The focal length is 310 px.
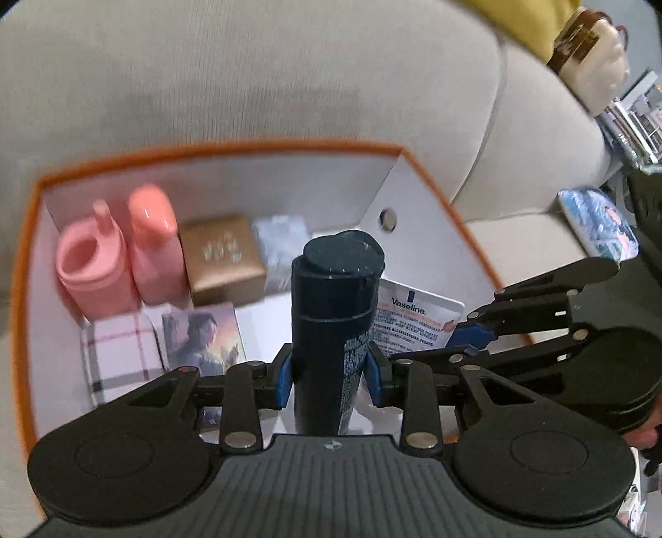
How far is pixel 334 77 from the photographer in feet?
0.87

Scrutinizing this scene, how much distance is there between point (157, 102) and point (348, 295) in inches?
9.59

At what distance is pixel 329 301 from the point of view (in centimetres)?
10.4

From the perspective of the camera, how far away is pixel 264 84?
241 millimetres

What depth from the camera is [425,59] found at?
27.9cm

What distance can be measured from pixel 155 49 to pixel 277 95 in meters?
0.13

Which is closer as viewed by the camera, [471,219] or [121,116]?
[121,116]

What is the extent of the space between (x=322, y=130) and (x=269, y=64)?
0.09 meters

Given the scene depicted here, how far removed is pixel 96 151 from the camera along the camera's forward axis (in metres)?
0.20

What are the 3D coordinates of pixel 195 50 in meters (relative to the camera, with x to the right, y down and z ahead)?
(-0.114, -0.190, 0.189)

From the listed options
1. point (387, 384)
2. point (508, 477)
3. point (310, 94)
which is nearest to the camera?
point (508, 477)

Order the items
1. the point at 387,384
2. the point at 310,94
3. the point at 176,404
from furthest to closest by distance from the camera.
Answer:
the point at 310,94 > the point at 387,384 > the point at 176,404

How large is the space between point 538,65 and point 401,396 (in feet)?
1.87

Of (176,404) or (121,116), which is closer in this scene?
(176,404)

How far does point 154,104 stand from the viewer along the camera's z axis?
0.20m

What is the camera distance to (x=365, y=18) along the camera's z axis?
0.23 meters

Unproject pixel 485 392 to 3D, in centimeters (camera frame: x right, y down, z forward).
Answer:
(4.4, 3.4, 7.5)

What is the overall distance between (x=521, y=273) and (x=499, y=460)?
0.50 metres

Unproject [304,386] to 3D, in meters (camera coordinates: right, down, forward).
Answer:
(-0.011, 0.046, 0.121)

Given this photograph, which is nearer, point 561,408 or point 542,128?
point 561,408

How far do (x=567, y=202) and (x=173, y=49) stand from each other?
84.4cm

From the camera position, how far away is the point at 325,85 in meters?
0.27

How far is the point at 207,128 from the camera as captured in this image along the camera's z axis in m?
0.24
